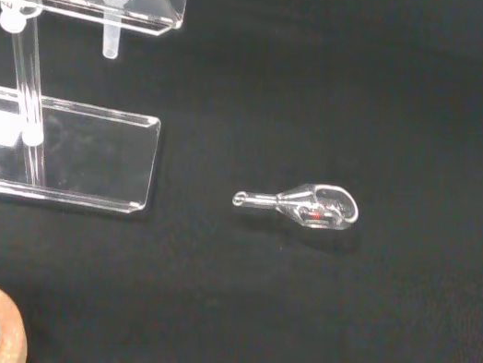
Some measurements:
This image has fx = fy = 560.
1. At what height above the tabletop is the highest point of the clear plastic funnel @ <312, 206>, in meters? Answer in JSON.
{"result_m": 0.022}
